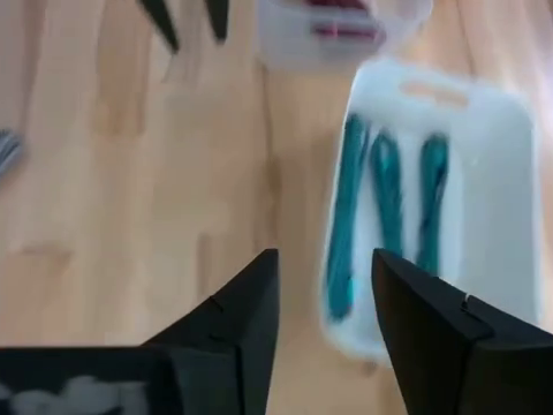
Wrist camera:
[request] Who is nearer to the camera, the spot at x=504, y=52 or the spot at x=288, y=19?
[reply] The spot at x=288, y=19.
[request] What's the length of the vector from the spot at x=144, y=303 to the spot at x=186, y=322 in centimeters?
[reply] 22.8 centimeters.
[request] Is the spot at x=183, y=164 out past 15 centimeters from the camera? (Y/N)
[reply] Y.
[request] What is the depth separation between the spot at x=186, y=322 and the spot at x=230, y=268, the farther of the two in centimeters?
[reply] 22.2 centimeters.
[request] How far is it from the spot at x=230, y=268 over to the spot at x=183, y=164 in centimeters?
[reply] 9.1 centimeters.
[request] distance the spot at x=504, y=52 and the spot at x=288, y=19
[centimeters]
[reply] 24.5 centimeters.
